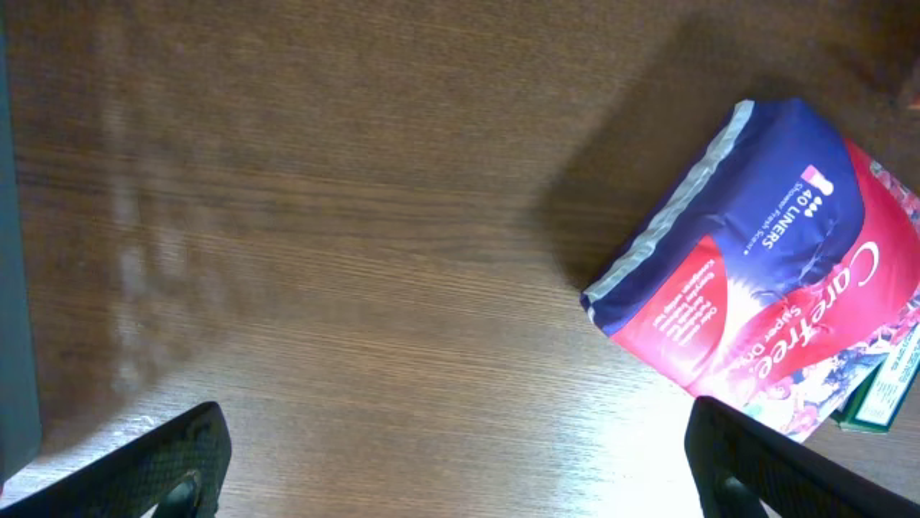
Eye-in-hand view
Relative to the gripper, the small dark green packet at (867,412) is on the right.
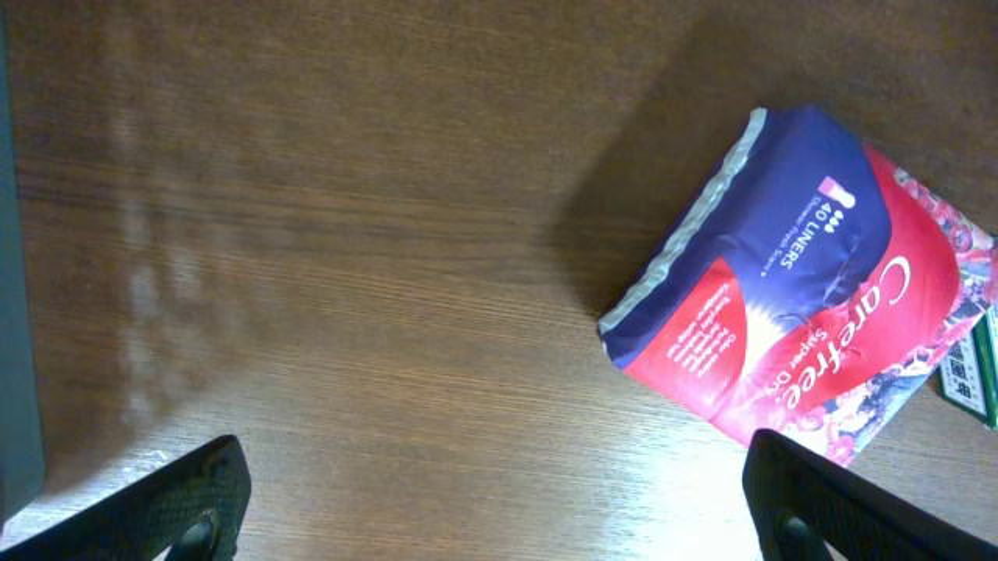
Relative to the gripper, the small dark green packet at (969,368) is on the right.
